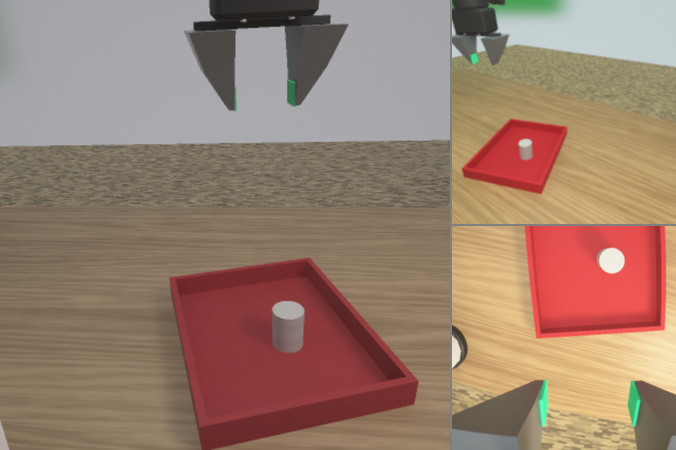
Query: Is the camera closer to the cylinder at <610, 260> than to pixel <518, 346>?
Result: Yes.
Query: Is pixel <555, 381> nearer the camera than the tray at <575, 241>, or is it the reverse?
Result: The tray at <575, 241>.
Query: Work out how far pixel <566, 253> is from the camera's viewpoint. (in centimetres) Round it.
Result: ~37 cm.
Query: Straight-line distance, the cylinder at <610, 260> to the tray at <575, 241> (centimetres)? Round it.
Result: ~7 cm.
